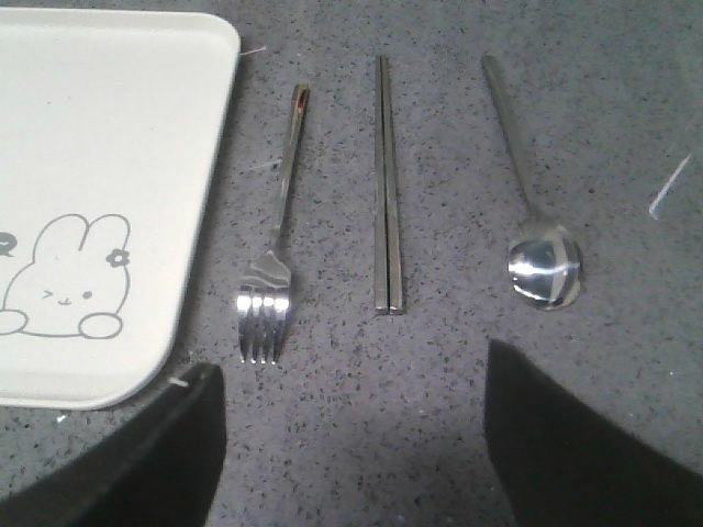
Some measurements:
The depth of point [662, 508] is 6.2 cm.
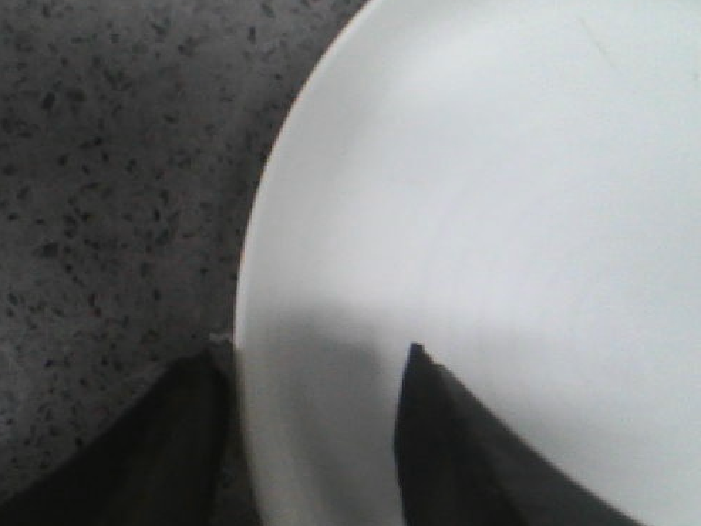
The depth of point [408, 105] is 14.6 cm.
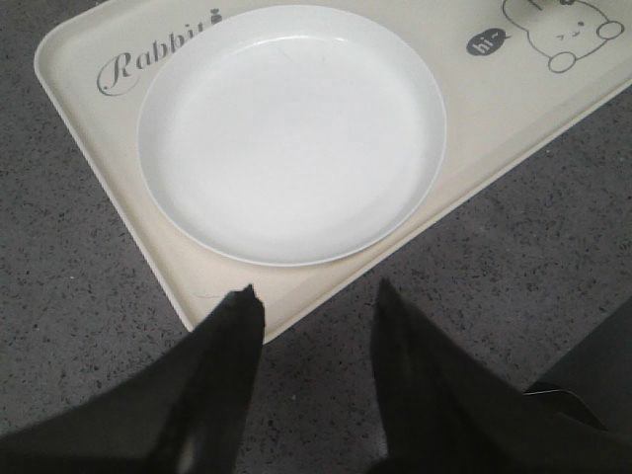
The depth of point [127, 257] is 28.2 cm.
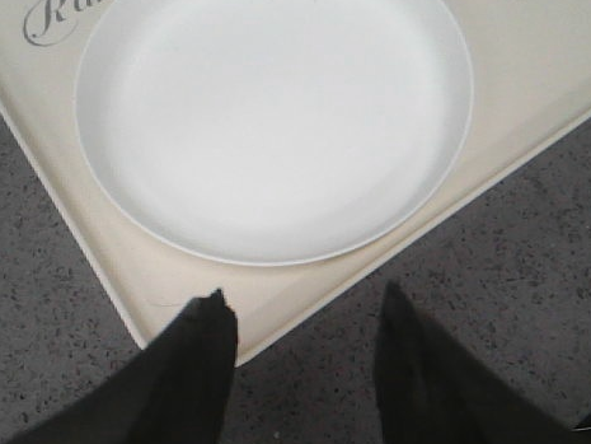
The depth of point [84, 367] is 26.4 cm.
